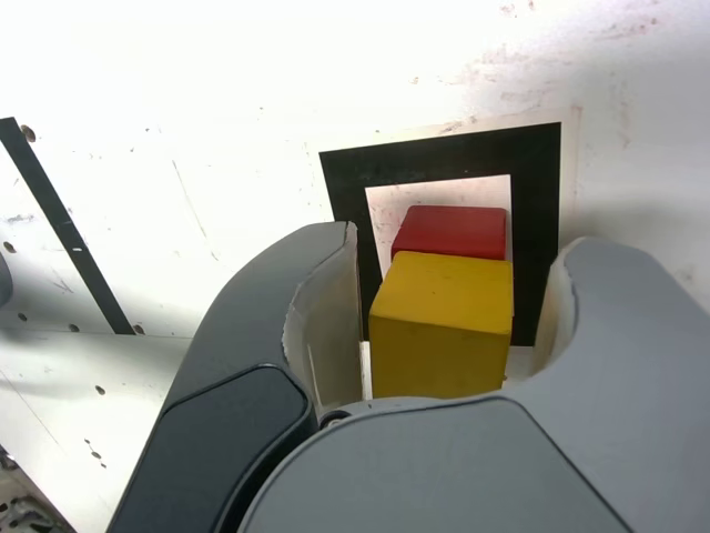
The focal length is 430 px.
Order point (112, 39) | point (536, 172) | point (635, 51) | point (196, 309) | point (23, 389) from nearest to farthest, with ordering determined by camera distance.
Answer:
point (635, 51)
point (536, 172)
point (112, 39)
point (196, 309)
point (23, 389)

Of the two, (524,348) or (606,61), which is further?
(524,348)

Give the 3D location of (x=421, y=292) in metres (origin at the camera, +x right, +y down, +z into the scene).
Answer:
(0.022, 0.008, 0.136)

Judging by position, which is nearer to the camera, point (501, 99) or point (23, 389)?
point (501, 99)

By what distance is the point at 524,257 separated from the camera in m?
0.188

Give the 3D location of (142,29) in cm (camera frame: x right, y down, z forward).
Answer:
(-9.1, -10.3, 18.6)

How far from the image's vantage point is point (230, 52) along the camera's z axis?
0.591ft

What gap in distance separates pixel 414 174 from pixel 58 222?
0.225m

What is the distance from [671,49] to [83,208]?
0.287 meters

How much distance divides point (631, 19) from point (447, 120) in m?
0.065

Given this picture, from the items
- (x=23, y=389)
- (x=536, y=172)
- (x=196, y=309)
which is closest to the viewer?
(x=536, y=172)

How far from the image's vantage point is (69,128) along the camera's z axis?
226 mm

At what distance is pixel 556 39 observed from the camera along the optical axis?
0.475 ft

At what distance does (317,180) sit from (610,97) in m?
0.118

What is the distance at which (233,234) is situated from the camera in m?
0.230

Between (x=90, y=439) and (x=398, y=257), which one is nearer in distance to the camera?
(x=398, y=257)

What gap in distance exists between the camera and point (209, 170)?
8.39 inches

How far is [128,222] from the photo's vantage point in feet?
0.815

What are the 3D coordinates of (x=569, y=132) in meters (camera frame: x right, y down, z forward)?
(0.080, -0.049, 0.158)

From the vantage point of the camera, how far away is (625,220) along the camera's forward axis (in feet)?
0.552

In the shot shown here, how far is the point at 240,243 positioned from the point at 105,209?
0.283 feet

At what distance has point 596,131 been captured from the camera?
0.156 metres

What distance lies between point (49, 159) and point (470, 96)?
0.229 metres
